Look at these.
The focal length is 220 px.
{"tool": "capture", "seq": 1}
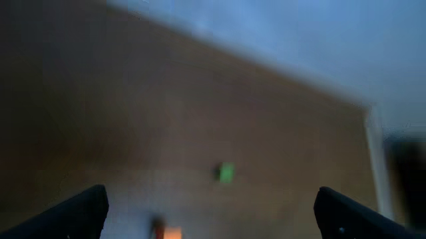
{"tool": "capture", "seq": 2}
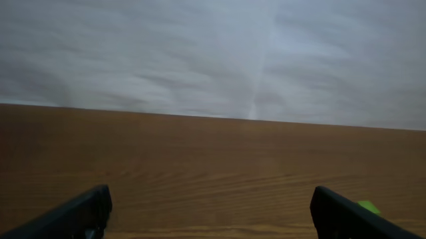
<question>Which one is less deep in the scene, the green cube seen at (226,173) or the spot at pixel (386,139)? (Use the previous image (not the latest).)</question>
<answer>the green cube seen at (226,173)</answer>
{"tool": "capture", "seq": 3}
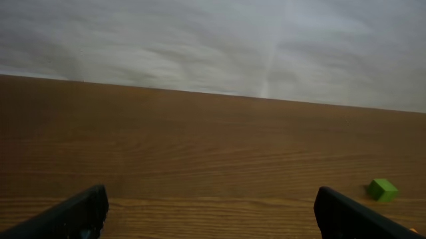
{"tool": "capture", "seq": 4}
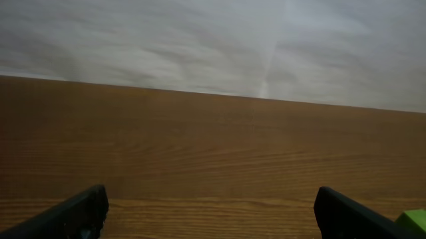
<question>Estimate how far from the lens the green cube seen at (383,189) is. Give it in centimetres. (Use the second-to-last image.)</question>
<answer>approx. 35.0 cm</answer>
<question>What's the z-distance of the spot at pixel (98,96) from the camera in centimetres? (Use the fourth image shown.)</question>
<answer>approx. 55.0 cm</answer>
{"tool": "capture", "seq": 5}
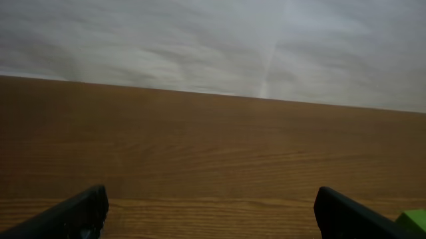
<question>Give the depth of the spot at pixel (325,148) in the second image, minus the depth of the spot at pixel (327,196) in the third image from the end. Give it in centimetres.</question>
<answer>50.8 cm</answer>
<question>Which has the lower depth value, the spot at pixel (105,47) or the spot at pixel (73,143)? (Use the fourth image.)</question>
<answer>the spot at pixel (73,143)</answer>
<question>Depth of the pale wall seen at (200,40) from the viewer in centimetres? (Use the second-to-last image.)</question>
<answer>approx. 58.3 cm</answer>
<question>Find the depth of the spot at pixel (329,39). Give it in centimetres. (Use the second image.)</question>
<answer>approx. 62.0 cm</answer>
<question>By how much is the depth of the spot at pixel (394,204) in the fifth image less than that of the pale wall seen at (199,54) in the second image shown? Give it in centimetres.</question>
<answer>24.3 cm</answer>
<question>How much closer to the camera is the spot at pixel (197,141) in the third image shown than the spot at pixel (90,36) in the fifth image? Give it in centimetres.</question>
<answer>11.8 cm</answer>
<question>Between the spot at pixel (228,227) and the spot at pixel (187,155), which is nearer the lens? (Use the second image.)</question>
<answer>the spot at pixel (228,227)</answer>
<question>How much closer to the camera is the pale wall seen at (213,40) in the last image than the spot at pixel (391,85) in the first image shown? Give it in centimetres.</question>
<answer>21.1 cm</answer>
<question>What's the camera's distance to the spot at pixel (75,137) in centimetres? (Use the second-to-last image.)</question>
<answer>approx. 39.8 cm</answer>
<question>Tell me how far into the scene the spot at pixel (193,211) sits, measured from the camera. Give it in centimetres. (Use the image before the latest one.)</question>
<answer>approx. 29.4 cm</answer>
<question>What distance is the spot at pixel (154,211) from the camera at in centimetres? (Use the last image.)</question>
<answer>approx. 28.7 cm</answer>
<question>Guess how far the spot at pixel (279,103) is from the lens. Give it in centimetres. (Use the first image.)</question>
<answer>approx. 62.6 cm</answer>
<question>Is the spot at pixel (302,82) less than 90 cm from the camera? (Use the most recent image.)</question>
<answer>yep</answer>
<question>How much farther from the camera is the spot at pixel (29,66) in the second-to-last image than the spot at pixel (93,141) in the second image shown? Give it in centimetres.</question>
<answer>8.9 cm</answer>
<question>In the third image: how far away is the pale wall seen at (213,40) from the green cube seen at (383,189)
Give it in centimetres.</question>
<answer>approx. 49.0 cm</answer>
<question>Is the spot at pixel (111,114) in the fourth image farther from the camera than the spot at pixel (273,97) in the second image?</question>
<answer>nope</answer>
